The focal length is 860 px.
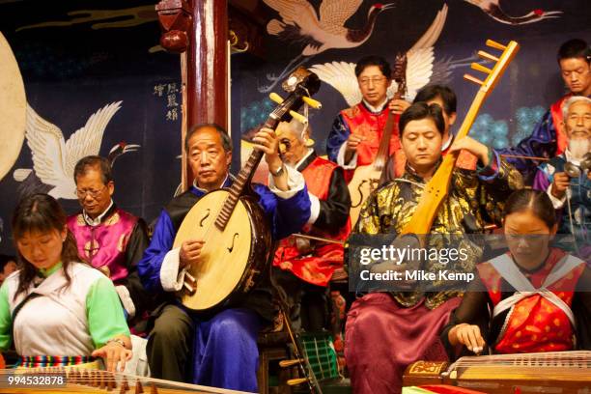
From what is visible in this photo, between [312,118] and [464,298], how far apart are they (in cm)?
261

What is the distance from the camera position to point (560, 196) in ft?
16.0

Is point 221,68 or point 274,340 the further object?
point 221,68

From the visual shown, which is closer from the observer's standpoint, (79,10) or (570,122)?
(570,122)

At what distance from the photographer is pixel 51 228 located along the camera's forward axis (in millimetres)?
3215

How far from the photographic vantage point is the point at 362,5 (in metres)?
5.85

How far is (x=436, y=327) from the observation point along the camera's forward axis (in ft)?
12.3

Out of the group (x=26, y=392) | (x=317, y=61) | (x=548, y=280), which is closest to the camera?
(x=26, y=392)

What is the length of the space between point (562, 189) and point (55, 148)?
12.5 ft

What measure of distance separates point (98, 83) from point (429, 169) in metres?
3.32

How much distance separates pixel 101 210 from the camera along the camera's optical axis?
16.5 ft

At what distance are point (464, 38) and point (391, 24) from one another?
51 cm

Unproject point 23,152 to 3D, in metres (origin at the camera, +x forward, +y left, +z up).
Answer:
(6.66, 2.11, 0.35)

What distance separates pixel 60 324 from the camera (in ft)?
10.3

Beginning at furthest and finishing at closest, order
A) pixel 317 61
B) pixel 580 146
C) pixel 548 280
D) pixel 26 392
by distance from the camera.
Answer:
pixel 317 61 > pixel 580 146 > pixel 548 280 > pixel 26 392

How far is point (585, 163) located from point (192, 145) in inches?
86.5

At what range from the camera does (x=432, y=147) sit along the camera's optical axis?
13.5ft

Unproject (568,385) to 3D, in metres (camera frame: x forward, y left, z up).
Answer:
(2.55, -0.81, -0.56)

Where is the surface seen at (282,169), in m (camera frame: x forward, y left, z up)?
(3.85, 0.06, 0.12)

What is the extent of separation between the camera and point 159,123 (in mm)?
6387

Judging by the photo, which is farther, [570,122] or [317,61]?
[317,61]

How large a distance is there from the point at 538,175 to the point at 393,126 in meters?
0.96

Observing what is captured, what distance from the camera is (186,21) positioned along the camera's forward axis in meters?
4.84
